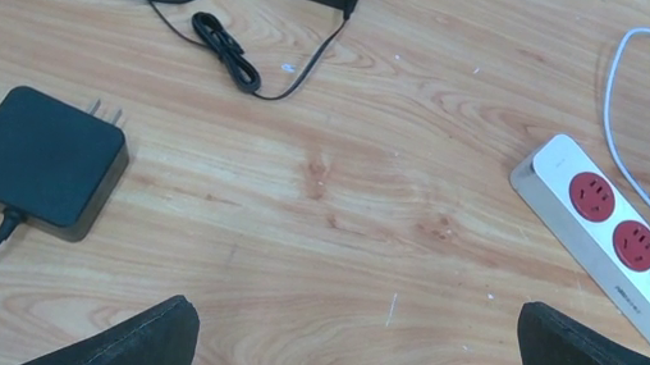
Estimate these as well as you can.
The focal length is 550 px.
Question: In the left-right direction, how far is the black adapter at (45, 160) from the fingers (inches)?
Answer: In the left-right direction, the black adapter at (45, 160) is displaced from the claw by 6.4 inches left.

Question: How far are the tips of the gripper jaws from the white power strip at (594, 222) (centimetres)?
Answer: The white power strip at (594, 222) lies roughly 27.7 centimetres from the fingertips.

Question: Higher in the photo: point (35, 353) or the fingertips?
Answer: In the photo, the fingertips appear higher than point (35, 353).

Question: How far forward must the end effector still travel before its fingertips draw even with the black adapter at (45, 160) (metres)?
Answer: The black adapter at (45, 160) lies ahead of the gripper tips, along the gripper axis, by 0.125 metres.

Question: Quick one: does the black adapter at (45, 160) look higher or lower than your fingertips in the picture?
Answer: The black adapter at (45, 160) is higher in the picture.

